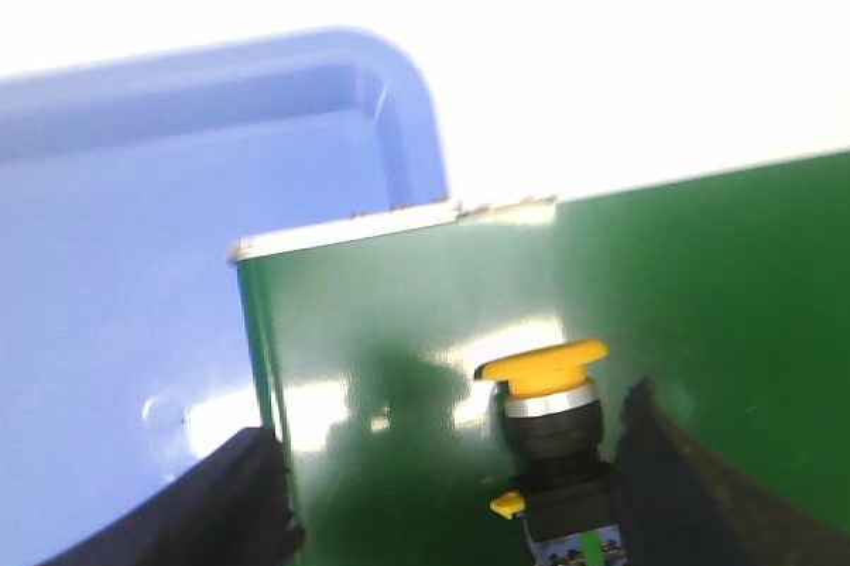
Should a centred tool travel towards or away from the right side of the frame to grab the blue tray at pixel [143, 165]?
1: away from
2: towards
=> 1: away from
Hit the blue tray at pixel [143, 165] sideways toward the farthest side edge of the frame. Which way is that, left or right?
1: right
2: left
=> 1: right
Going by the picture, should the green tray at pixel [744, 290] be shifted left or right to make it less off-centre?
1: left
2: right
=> 1: left
